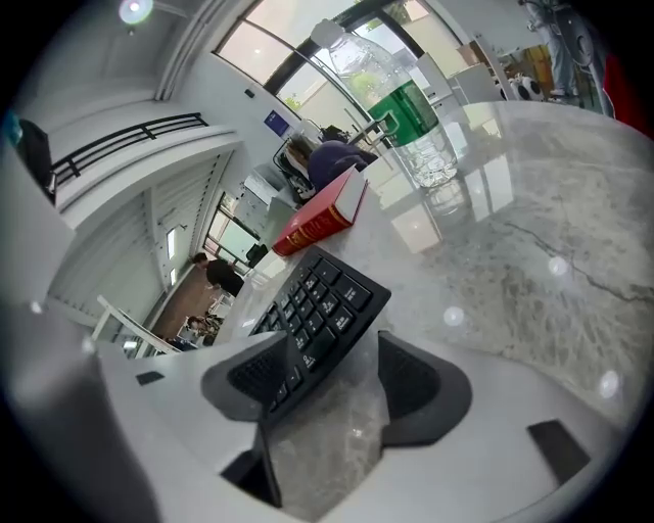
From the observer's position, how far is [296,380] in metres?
0.092

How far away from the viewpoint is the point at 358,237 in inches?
8.01

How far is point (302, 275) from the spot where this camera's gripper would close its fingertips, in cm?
5.2

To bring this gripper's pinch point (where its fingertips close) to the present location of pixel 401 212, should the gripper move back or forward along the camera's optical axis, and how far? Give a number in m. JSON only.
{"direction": "forward", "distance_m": 0.065}

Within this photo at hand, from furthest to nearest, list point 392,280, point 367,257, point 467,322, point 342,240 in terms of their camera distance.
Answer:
point 342,240 → point 367,257 → point 392,280 → point 467,322

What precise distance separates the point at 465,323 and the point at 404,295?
0.160ft

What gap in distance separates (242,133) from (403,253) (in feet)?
11.112

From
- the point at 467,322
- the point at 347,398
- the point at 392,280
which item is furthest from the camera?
the point at 392,280

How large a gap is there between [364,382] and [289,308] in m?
0.082

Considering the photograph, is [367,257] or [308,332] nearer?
[308,332]

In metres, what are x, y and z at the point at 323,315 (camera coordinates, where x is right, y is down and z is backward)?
(-0.004, 0.040, -0.106)

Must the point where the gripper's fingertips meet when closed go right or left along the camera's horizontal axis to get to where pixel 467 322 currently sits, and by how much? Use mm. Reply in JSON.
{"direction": "right", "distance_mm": 88}

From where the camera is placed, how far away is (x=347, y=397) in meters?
0.090

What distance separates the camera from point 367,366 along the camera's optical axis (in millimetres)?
96

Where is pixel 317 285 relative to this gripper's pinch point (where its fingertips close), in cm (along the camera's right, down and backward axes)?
(-0.2, -3.1, -1.4)

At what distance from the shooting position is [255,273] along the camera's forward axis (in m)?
0.523

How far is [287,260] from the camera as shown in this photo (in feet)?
1.107

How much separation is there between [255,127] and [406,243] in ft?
10.509

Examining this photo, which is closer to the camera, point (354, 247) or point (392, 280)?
point (392, 280)

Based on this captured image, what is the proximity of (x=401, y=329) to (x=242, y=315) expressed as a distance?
0.397 metres

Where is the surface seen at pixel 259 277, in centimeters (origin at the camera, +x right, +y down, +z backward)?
(-21.7, 6.0, -45.6)

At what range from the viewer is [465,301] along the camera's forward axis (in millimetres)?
76

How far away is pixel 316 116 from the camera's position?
2106 millimetres

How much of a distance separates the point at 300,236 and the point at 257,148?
3.014 m

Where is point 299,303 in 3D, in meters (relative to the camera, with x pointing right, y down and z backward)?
(-0.024, 0.038, -0.123)

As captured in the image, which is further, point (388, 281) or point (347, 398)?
point (388, 281)

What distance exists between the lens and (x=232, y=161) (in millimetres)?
2454
